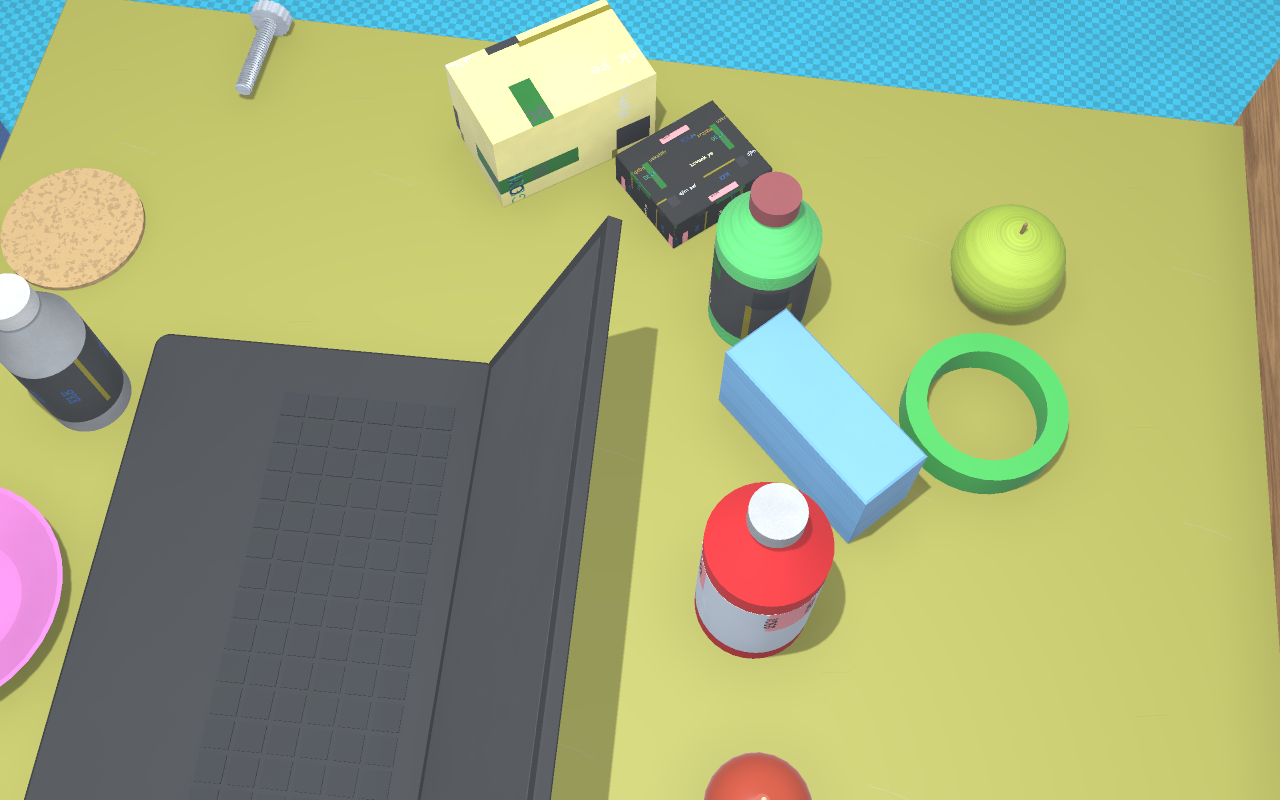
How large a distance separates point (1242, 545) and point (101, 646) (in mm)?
696

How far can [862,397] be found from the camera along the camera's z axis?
769 millimetres

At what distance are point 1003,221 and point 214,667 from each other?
0.56m

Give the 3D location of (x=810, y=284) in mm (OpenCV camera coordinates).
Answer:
(107, -73, 814)

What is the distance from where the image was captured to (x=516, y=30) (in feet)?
6.27

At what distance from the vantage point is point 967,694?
767 millimetres

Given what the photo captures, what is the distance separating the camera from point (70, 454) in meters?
0.83

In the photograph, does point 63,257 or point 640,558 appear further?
point 63,257

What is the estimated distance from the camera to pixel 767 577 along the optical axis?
2.175 feet

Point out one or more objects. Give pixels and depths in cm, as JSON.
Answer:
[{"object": "bottle", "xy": [761, 568], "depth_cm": 66.1}]

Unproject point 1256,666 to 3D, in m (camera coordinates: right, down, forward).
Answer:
(0.369, 0.159, 0.775)

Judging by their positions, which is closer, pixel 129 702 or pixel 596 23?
pixel 129 702

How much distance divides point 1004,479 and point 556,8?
4.397ft

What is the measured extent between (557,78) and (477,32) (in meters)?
1.11

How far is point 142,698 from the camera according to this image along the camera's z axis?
29.60 inches

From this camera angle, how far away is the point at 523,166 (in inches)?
34.62

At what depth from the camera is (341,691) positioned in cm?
75.4

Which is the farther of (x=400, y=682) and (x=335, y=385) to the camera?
(x=335, y=385)
